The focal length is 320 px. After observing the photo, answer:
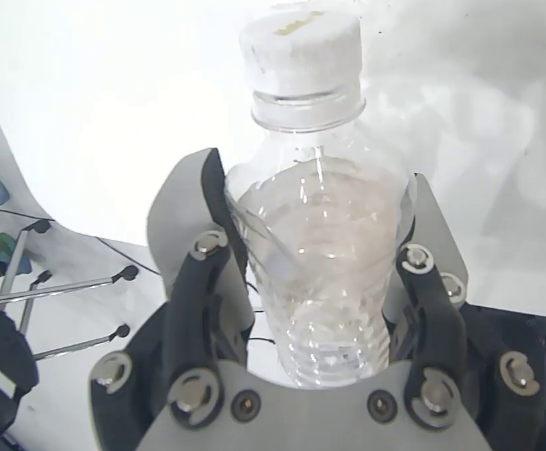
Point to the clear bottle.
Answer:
[315,259]

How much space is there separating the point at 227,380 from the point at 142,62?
0.205 meters

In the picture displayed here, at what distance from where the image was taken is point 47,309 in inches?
81.36

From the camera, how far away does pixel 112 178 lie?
0.277 m

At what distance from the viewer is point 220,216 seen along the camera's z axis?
107 millimetres

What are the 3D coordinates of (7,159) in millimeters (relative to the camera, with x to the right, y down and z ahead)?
(-1141, -284, 1451)

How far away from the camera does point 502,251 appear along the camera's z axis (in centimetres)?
18.0

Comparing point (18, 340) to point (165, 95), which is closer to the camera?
point (165, 95)

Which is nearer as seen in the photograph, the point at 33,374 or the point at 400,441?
the point at 400,441

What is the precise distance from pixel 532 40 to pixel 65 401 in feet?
11.499

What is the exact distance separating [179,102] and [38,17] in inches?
4.70

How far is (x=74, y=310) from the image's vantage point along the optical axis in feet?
6.335

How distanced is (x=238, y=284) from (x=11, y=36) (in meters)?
0.278

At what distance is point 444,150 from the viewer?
0.161 m

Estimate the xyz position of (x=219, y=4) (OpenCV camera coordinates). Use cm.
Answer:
(-3.1, -12.0, 16.3)

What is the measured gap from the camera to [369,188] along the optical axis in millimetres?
95

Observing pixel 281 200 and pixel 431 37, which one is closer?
pixel 281 200

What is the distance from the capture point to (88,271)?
5.445ft
